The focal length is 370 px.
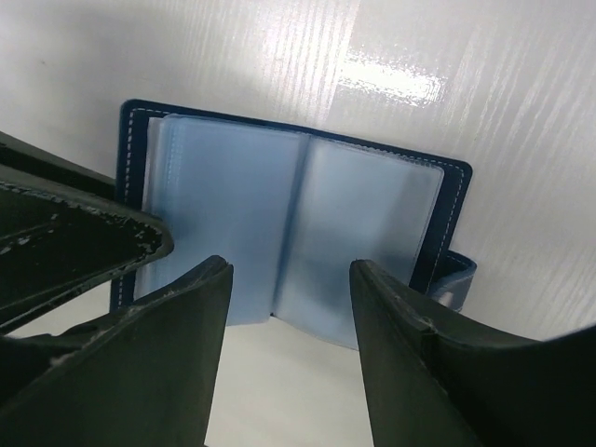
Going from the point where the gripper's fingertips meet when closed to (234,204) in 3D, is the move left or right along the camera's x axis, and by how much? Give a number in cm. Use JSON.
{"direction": "left", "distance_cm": 2.6}

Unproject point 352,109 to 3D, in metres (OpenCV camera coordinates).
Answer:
(0.025, -0.055, 0.175)

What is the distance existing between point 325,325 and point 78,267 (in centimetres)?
11.1

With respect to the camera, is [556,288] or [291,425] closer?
[556,288]

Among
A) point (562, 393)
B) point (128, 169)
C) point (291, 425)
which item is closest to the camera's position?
point (562, 393)

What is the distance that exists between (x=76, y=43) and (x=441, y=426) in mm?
235

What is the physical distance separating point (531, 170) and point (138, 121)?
0.554 ft

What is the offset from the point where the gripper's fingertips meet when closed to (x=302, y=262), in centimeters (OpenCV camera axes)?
(0.4, -0.1, 2.7)

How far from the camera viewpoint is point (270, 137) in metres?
0.156

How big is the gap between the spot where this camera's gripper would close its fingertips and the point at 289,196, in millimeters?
37

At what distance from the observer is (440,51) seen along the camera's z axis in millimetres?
161

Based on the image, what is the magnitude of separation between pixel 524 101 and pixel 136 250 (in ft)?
0.560

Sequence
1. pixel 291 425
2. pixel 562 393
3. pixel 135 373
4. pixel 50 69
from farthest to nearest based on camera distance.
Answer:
pixel 291 425
pixel 50 69
pixel 135 373
pixel 562 393

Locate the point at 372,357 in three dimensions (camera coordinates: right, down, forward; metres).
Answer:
(0.022, 0.041, 0.113)

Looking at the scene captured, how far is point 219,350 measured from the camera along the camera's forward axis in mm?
131

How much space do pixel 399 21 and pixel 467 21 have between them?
28 millimetres

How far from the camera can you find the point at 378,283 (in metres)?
0.111

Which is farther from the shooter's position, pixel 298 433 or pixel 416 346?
pixel 298 433

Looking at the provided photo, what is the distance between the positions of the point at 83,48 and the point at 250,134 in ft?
0.392

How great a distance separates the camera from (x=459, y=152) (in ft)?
0.558

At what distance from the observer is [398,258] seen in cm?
17.1

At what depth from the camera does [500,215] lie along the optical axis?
174 mm

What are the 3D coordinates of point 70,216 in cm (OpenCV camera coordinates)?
(-7.5, -0.3, 11.9)

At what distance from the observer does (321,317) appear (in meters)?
0.182

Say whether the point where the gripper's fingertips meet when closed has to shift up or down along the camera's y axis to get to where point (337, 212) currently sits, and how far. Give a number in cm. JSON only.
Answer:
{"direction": "up", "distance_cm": 2.4}

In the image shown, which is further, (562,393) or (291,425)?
(291,425)

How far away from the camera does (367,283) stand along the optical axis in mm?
119
